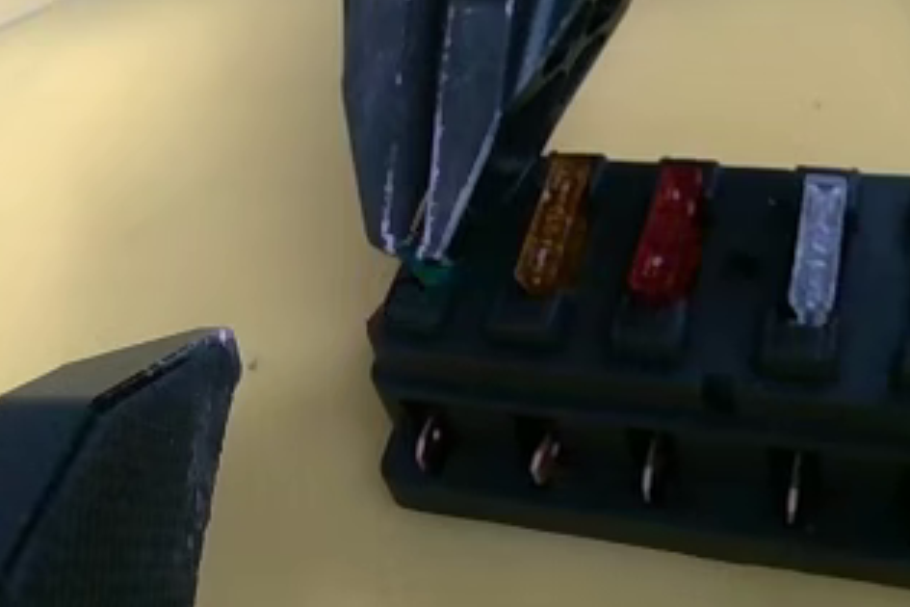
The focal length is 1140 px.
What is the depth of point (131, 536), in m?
0.078
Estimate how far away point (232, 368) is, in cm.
10.4
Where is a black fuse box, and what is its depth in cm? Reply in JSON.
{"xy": [700, 423], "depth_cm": 13.2}
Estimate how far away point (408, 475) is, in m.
0.149
